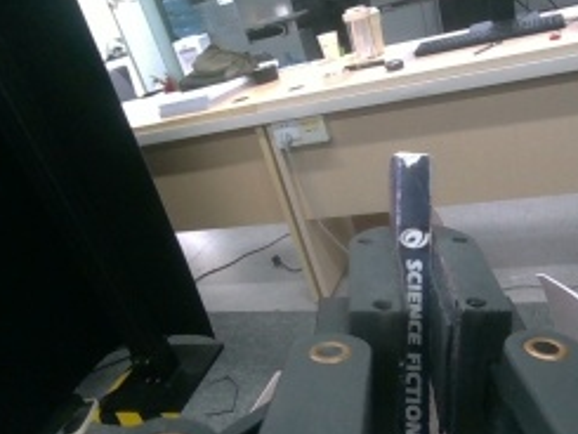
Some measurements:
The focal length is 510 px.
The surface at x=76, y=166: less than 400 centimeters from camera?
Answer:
yes
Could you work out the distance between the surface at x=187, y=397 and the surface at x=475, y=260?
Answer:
160.6 centimeters
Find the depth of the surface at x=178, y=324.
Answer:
164.2 centimeters
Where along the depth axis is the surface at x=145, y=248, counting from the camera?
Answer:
153.1 centimeters
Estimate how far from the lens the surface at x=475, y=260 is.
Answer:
8.6 centimeters
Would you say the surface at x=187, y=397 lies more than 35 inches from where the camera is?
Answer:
yes
